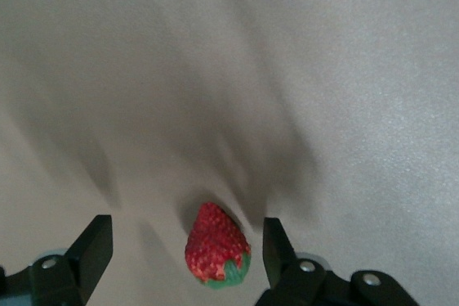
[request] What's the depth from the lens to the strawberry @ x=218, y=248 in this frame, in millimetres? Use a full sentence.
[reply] The range from the camera to the strawberry @ x=218, y=248 is 142 mm.
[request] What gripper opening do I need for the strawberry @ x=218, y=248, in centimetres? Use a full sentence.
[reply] The breadth of the strawberry @ x=218, y=248 is about 3.1 cm.
